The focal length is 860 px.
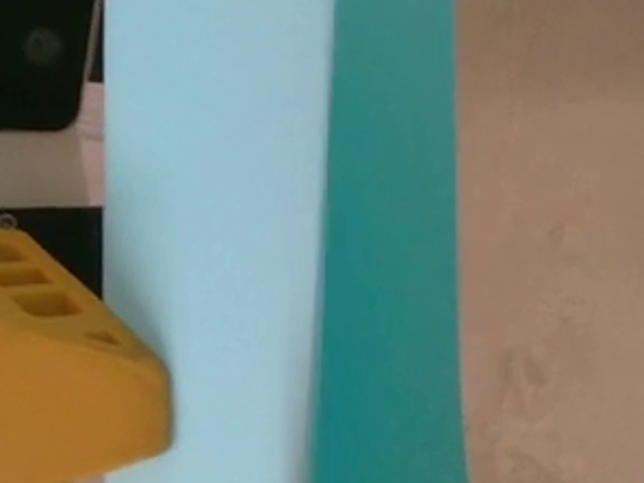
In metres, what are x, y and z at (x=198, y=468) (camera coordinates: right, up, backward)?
(-0.019, -0.035, -0.128)

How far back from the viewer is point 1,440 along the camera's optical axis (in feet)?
0.452

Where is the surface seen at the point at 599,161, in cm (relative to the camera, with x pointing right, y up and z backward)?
(10.1, 2.9, -31.9)

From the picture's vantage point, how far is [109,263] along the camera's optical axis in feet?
0.512

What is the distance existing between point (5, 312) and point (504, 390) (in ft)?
0.859

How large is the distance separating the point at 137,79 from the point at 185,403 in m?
0.055

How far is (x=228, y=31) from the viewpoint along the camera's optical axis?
0.121 m

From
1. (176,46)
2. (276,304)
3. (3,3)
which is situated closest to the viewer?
(276,304)

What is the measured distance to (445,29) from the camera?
0.125m

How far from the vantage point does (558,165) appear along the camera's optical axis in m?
0.339

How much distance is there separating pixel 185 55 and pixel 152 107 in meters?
0.013

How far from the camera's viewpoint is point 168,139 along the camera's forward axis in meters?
0.136

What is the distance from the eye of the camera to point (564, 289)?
332 mm

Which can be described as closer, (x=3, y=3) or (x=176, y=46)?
(x=176, y=46)

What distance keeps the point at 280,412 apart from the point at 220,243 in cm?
2.8

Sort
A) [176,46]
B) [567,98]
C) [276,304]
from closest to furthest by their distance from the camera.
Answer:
1. [276,304]
2. [176,46]
3. [567,98]

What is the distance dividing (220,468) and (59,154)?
110 mm

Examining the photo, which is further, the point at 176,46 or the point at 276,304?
the point at 176,46

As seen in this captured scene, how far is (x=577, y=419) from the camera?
320mm

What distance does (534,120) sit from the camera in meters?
0.356

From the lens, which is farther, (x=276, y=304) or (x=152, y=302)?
(x=152, y=302)

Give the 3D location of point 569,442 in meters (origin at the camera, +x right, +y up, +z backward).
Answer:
(0.093, -0.076, -0.323)

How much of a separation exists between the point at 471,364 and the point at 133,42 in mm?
276
